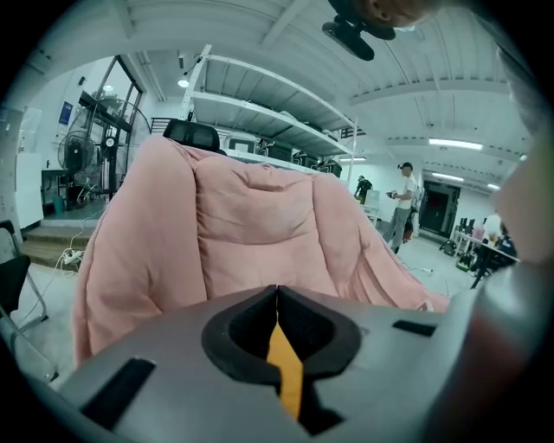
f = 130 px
Can you tell how far the spot at [363, 157] is from the camera?
That's 4.552 m.
camera to the spot at [328, 154] distance pls
I'd estimate 1.848 m.
Between the spot at [222, 167] and the spot at [328, 237], how much farther out is the latter?
0.122 m.
Compute the depth of the spot at [251, 247] in camera coordinates.
0.325 m.
Checking: how far is the spot at [251, 256] from my camera right now?
0.309 m or so.
How far does the camera sit from the spot at [281, 129]?
It's roughly 1.283 m from the lens.
